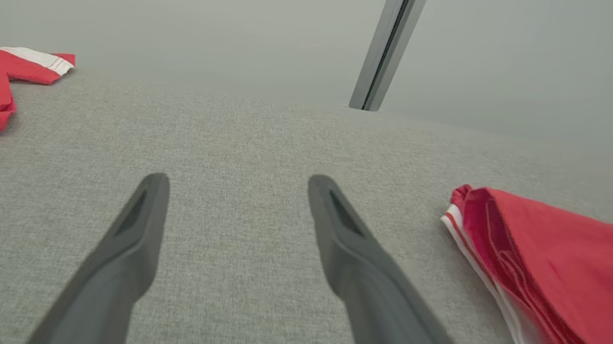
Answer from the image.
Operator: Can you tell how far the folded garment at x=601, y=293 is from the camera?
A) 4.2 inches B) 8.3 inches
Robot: B) 8.3 inches
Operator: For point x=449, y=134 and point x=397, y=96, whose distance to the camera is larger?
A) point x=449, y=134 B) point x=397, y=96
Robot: B) point x=397, y=96
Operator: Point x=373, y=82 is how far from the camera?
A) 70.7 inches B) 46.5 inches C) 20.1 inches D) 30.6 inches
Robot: D) 30.6 inches
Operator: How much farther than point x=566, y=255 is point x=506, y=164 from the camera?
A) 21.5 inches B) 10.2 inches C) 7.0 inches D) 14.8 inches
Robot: C) 7.0 inches
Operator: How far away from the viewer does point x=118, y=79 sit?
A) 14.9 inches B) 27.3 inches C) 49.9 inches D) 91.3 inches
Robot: A) 14.9 inches
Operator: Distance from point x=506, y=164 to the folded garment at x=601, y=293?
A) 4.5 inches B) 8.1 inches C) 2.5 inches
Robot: B) 8.1 inches
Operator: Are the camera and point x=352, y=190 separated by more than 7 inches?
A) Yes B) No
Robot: A) Yes
